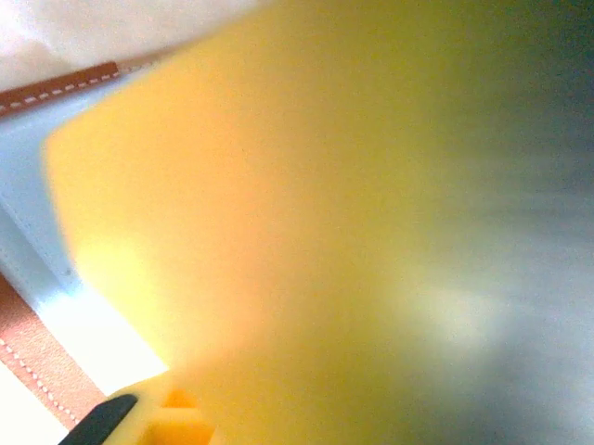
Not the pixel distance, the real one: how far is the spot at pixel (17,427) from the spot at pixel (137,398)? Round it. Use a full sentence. A string stretched from the spot at pixel (17,427) to the spot at pixel (137,398) would measure 8 cm.
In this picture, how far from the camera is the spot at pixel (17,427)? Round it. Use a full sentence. The photo places the spot at pixel (17,427) at a depth of 11 cm.
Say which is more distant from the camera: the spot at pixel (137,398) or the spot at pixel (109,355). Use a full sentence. Measured from the camera, the farther of the spot at pixel (137,398) and the spot at pixel (109,355) is the spot at pixel (109,355).
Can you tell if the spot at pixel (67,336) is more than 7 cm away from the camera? yes
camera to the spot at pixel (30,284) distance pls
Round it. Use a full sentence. The camera is separated from the spot at pixel (30,284) by 10 cm.
